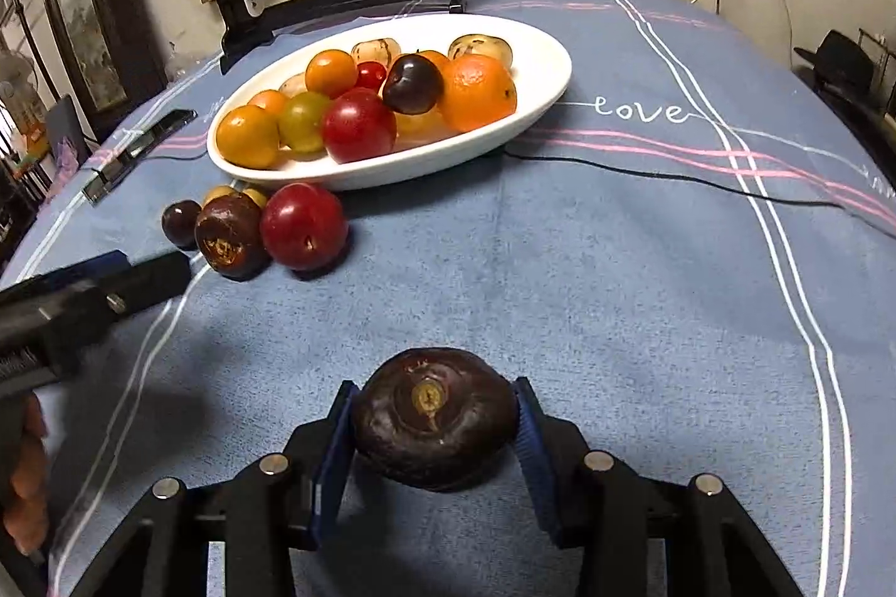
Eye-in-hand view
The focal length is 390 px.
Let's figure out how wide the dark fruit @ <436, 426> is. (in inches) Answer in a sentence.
The real width of the dark fruit @ <436, 426> is roughly 1.7 inches.
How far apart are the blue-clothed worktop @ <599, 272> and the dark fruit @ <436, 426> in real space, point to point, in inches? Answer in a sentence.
In the real scene, the blue-clothed worktop @ <599, 272> and the dark fruit @ <436, 426> are separated by 3.6 inches, point to point.
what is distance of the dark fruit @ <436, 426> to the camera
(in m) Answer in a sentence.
From where the picture was taken, the dark fruit @ <436, 426> is about 0.099 metres away.
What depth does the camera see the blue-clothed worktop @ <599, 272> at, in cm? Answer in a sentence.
The depth of the blue-clothed worktop @ <599, 272> is 14.5 centimetres.
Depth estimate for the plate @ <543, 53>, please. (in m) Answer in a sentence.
From the lens, the plate @ <543, 53> is about 0.228 metres away.
